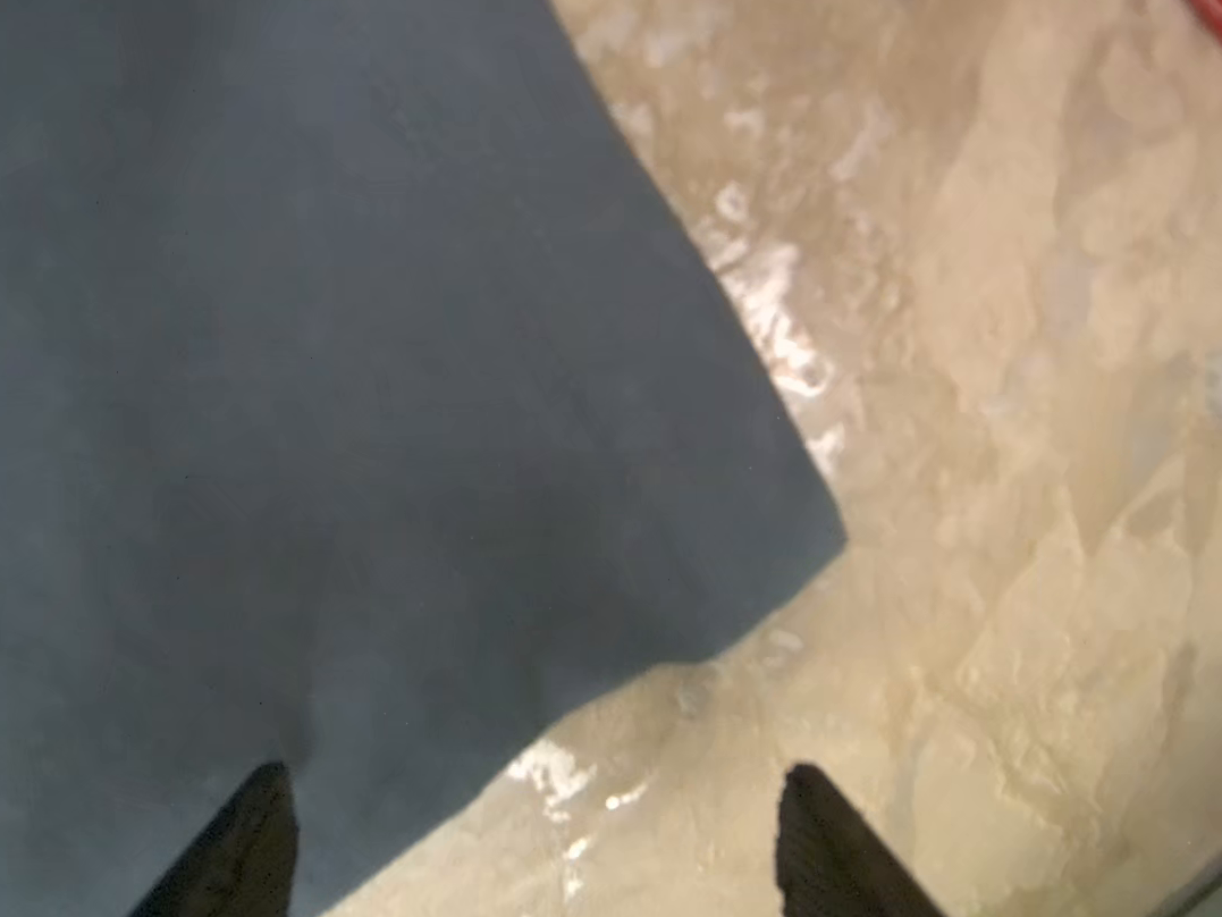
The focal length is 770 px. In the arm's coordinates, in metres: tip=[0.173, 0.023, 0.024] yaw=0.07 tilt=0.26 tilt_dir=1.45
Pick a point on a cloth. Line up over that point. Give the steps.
Cloth: pixel (116, 386)
Where the gripper would land: (524, 750)
Error right in the image ≈ -0.050 m
Error up in the image ≈ 0.051 m
Image right, in the arm's axes = (cos(yaw), sin(yaw)) = (cos(0.07), sin(0.07)) = (0.998, 0.070)
Image up, in the arm's axes = (-sin(yaw), cos(yaw)) = (-0.070, 0.998)
Move = error right * image right + error up * image up = -0.050 * (0.998, 0.070) + 0.051 * (-0.070, 0.998) = (-0.053, 0.047) m
Goal = tip + move = (0.173, 0.023) + (-0.053, 0.047) = (0.120, 0.070) m
Length of the move = sqrt((-0.053)^2 + 0.047^2) = 0.071 m
Lined up before the move (within 0.02 m)? 0.071 >= 0.02, so no
